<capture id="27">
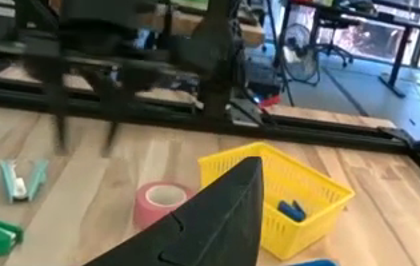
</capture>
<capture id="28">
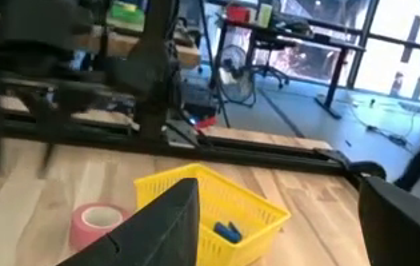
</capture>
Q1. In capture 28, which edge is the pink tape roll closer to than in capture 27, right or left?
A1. left

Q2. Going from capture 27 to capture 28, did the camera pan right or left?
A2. right

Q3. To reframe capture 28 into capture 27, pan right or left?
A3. left

